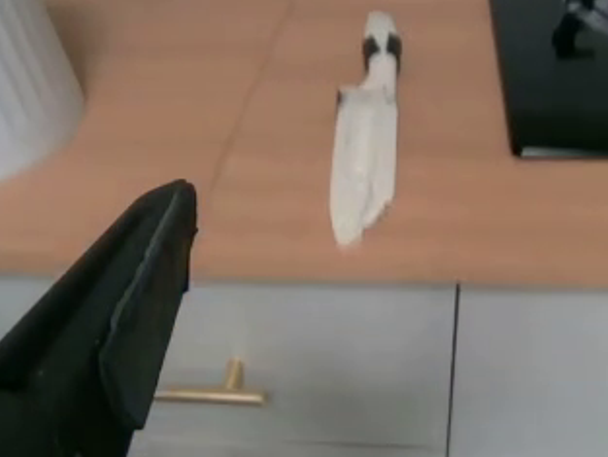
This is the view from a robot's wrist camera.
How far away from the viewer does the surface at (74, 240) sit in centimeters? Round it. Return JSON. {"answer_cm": 40}
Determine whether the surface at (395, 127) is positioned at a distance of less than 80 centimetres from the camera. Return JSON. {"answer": true}
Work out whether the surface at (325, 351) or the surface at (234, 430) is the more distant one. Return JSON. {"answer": "surface at (234, 430)"}
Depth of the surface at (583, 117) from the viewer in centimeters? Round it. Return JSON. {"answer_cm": 42}
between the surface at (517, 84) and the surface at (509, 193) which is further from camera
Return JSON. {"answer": "surface at (517, 84)"}
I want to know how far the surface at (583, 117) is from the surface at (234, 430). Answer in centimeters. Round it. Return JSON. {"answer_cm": 35}
